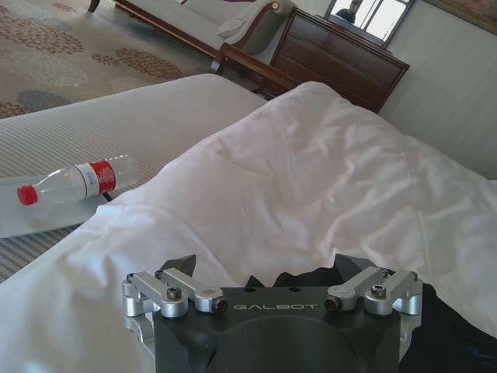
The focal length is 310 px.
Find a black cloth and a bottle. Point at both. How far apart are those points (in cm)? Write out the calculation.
Black cloth: pixel (447, 343), depth ~ 39.7 cm
Bottle: pixel (80, 182), depth ~ 53.6 cm
Gap across the image ~ 59.5 cm
Depth gap = 53.6 - 39.7 = 13.9 cm
Distance = sqrt(gap across the image**2 + depth gap**2) = sqrt(59.5**2 + 13.9**2) = 61.1 cm
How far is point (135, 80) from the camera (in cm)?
225.3
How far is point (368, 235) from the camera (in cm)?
56.5
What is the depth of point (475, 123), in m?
3.02
